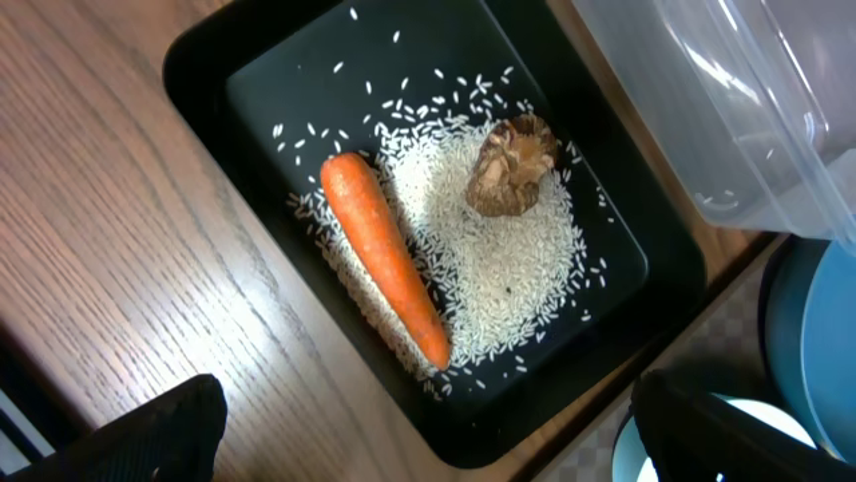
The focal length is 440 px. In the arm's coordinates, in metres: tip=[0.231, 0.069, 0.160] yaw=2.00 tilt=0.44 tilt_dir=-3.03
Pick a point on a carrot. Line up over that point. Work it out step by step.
Carrot: at (352, 188)
Going straight down, the gripper lands at: (390, 292)
Offset right in the image ≈ -0.020 m
Offset up in the image ≈ 0.057 m
Image right, in the arm's axes = (cos(yaw), sin(yaw)) = (cos(2.00), sin(2.00)) = (-0.416, 0.909)
Image up, in the arm's axes = (-sin(yaw), cos(yaw)) = (-0.909, -0.416)
Move = offset right × image right + offset up × image up = -0.020 × (-0.416, 0.909) + 0.057 × (-0.909, -0.416) = (-0.043, -0.042) m
New position = tip + move = (0.231, 0.069) + (-0.043, -0.042) = (0.188, 0.027) m
Length of the move = √((-0.043)² + (-0.042)²) = 0.060 m
Lined up to begin with (within 0.02 m)? 0.060 ≥ 0.02, so no
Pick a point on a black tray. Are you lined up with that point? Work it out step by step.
Black tray: at (250, 79)
Going straight down, the gripper lands at: (390, 292)
Offset right in the image ≈ -0.079 m
Offset up in the image ≈ 0.119 m
Image right, in the arm's axes = (cos(yaw), sin(yaw)) = (cos(2.00), sin(2.00)) = (-0.416, 0.909)
Image up, in the arm's axes = (-sin(yaw), cos(yaw)) = (-0.909, -0.416)
Move = offset right × image right + offset up × image up = -0.079 × (-0.416, 0.909) + 0.119 × (-0.909, -0.416) = (-0.075, -0.121) m
New position = tip + move = (0.231, 0.069) + (-0.075, -0.121) = (0.156, -0.052) m
Length of the move = √((-0.075)² + (-0.121)²) = 0.142 m
Lined up (within 0.02 m)? 0.142 ≥ 0.02, so no
